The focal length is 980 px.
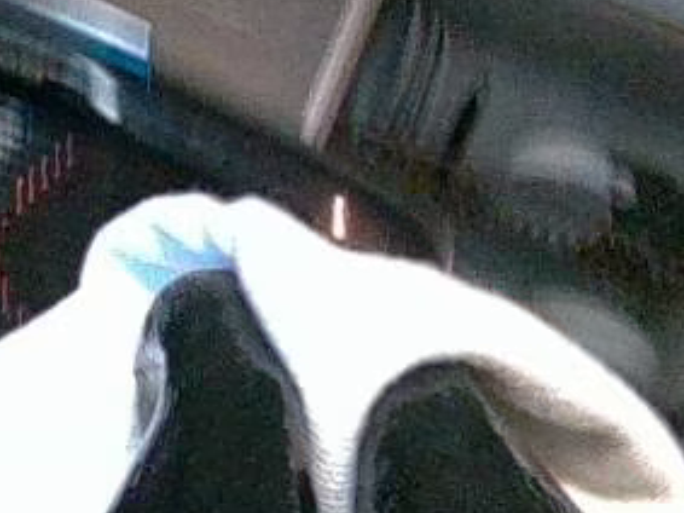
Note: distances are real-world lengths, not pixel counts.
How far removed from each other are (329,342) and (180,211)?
0.04 meters

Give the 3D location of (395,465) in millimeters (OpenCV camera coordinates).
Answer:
(3, 14, 68)

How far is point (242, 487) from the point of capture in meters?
0.06

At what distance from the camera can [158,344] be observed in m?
0.08

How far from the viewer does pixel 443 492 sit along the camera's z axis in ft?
0.22

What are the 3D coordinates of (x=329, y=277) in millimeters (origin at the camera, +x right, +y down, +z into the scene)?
(-1, 2, 82)

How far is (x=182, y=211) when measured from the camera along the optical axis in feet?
0.35

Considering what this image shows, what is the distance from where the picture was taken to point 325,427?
7.3cm

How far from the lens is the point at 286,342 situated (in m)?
0.08

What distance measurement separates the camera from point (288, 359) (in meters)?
0.08

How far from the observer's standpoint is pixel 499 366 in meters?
0.08

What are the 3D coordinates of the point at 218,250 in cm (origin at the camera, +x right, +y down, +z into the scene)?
(-1.2, -0.1, 9.7)

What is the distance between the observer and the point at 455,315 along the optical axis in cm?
8.0
